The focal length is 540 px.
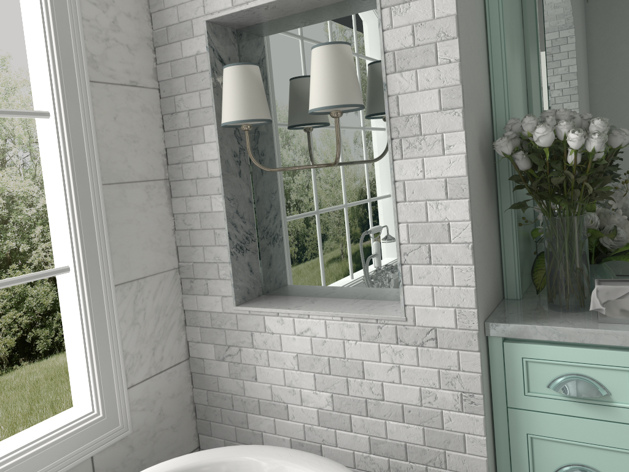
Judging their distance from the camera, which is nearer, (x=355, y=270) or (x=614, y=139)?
(x=614, y=139)

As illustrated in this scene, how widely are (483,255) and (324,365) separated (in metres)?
0.68

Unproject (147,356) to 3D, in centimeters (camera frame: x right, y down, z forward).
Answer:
(-64, 55, 208)

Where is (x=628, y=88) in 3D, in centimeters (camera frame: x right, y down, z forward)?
(119, -47, 206)

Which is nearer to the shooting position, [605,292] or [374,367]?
[605,292]

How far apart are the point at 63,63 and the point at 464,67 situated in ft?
4.28

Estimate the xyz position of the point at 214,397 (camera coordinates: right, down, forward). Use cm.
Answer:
(-41, 75, 223)

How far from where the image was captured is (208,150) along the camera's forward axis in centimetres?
210

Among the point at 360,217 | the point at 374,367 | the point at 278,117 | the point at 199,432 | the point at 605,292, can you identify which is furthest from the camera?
the point at 199,432

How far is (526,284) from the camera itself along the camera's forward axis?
205cm

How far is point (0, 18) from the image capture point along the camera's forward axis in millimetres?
6792

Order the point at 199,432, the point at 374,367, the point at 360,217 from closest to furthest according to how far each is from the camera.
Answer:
the point at 374,367 < the point at 360,217 < the point at 199,432

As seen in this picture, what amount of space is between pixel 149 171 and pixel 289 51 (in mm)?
713

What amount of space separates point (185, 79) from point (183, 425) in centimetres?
140

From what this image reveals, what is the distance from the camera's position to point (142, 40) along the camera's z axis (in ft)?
6.97

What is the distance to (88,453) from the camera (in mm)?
1844

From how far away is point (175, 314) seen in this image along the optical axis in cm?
222

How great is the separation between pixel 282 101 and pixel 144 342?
1063 millimetres

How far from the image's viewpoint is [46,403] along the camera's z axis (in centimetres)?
711

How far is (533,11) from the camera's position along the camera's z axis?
7.15 feet

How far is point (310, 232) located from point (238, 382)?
0.66 metres

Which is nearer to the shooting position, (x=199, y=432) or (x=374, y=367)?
(x=374, y=367)

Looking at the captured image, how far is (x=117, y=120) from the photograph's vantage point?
2.00m
